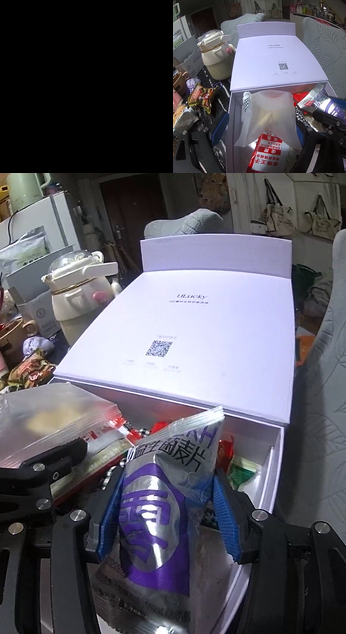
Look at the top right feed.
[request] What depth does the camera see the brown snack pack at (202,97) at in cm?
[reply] 17.5 cm
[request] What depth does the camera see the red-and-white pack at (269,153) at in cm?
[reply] 6.7 cm
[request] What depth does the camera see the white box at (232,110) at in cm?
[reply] 13.6 cm
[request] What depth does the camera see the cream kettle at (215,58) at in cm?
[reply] 18.9 cm
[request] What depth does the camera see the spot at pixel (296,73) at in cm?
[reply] 15.7 cm
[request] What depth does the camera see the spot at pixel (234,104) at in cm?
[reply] 15.0 cm
